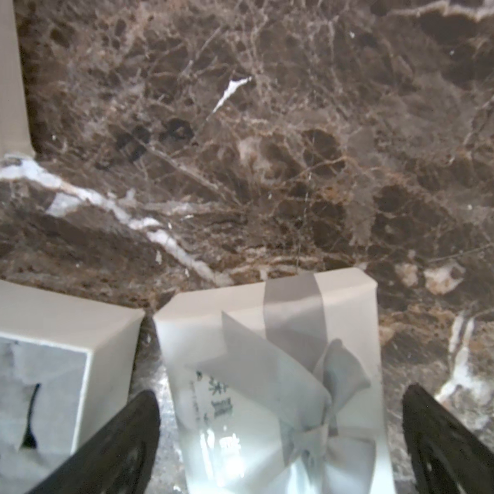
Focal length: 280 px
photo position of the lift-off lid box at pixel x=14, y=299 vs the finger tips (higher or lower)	higher
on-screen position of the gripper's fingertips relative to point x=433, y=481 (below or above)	above
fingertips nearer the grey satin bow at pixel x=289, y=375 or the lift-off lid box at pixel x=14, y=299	grey satin bow
